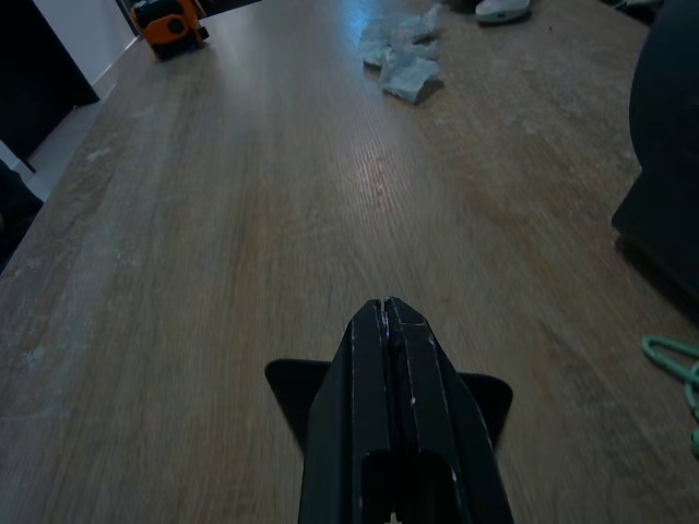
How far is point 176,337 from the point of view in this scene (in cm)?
30.6

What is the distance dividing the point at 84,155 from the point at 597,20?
0.616 m

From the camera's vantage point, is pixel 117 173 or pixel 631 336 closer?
pixel 631 336

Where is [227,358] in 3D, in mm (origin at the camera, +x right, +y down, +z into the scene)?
(-78, 60, 283)

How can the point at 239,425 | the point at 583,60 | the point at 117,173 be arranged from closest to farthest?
the point at 239,425 → the point at 583,60 → the point at 117,173

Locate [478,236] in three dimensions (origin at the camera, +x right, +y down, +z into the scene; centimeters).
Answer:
(8.9, -2.0, 30.5)

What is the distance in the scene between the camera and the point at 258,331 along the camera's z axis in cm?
29.3

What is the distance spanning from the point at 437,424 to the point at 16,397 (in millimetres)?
349

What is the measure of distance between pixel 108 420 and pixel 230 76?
0.484 meters

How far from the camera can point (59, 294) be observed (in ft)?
1.217

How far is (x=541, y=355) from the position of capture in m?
0.238

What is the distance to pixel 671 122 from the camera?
19.7 centimetres

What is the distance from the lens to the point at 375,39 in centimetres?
53.1

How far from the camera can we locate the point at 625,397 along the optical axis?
213mm

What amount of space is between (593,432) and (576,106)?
28.5 centimetres

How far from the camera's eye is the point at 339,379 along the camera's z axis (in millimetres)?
78

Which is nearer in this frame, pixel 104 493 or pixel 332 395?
pixel 332 395

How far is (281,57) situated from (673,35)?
20.14 inches

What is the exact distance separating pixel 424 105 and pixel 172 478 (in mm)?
378

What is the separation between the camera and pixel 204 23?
800 mm

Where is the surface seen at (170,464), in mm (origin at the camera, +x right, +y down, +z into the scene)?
(-100, 111, 245)

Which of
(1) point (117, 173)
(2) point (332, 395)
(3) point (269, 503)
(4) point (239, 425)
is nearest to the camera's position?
(2) point (332, 395)
